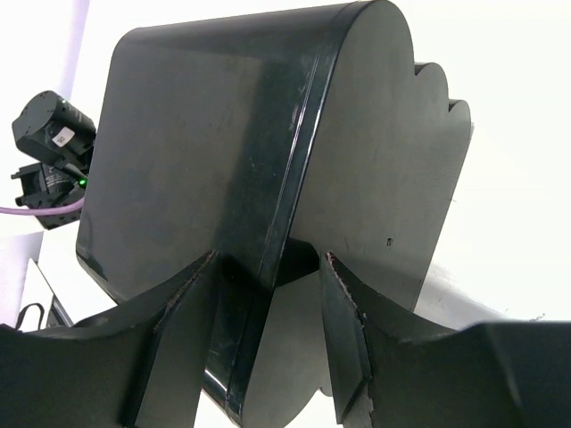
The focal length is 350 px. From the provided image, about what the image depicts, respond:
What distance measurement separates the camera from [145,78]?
199 mm

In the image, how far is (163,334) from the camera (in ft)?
0.247

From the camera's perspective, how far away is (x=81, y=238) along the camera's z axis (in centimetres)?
23.8

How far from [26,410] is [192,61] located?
6.56 inches

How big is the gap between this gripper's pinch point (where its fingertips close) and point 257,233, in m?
0.018

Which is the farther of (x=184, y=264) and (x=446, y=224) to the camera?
(x=446, y=224)

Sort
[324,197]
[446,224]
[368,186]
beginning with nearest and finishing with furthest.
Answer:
[324,197]
[368,186]
[446,224]

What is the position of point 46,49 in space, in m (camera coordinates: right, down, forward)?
(-0.525, -0.374, 0.759)

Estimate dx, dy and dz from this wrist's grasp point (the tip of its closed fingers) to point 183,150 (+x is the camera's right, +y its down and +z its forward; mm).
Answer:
(-44, -51, 22)

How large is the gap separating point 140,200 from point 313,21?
0.420 ft

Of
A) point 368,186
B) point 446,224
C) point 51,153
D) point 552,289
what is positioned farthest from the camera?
point 51,153

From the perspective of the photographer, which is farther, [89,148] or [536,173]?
[89,148]

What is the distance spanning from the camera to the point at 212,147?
0.157m

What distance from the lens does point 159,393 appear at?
0.243 ft

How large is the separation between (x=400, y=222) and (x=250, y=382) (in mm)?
121

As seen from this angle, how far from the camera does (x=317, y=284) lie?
15.2cm

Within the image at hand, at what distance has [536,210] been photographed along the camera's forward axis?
0.751 feet

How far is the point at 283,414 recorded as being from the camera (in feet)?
0.536

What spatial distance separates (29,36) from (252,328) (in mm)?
908

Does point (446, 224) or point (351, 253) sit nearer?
point (351, 253)

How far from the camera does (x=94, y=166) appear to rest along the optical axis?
0.765 ft

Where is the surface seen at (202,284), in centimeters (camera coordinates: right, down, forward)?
(-2.6, 2.1, 11.0)

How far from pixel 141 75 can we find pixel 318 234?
147mm

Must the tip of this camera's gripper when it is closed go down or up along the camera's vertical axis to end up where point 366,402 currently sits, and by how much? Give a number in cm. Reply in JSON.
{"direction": "down", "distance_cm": 2.0}

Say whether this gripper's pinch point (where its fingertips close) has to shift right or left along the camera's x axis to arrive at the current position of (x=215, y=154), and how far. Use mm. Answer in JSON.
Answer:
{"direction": "left", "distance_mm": 25}

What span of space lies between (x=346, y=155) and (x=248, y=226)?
0.158 feet

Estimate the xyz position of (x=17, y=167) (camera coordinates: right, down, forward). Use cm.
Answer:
(-61.8, -12.0, 79.5)
